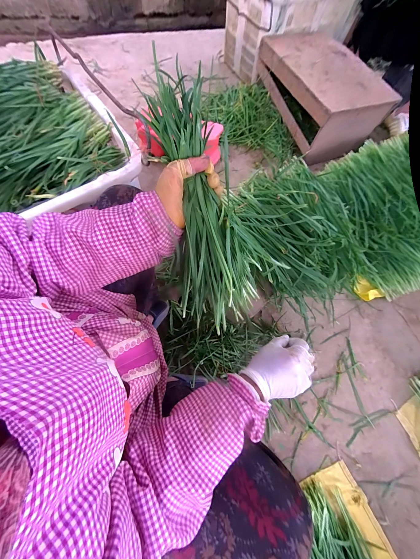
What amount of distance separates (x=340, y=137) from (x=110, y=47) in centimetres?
145.1

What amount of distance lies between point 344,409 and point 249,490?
1.786ft

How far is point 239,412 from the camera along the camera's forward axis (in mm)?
274

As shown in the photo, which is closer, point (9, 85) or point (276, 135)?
point (9, 85)

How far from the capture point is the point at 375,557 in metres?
0.532

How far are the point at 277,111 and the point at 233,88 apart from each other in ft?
0.855

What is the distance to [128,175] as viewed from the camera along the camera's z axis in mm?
459

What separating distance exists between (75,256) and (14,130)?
0.472 m

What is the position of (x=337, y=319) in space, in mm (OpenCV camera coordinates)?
(471, 147, 751)

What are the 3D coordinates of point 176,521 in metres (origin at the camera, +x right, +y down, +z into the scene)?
(-0.041, 0.295, 0.248)

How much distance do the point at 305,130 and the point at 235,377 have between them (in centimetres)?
138.7

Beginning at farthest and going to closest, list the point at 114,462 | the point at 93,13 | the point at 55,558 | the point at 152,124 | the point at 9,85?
the point at 93,13, the point at 9,85, the point at 152,124, the point at 114,462, the point at 55,558

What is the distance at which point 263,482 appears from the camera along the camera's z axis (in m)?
0.288

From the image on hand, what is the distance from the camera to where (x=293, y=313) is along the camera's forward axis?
2.467 ft

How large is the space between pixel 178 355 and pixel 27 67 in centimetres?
84.8

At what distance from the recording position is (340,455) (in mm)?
610

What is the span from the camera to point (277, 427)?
62.2cm

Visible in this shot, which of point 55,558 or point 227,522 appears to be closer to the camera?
point 55,558

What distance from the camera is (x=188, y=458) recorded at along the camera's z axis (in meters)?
0.263

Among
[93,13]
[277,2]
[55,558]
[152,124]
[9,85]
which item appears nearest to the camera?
[55,558]

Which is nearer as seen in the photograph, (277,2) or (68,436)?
(68,436)

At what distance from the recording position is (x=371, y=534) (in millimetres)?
546

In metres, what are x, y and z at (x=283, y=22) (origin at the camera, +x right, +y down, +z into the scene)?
(0.350, -1.230, 0.973)
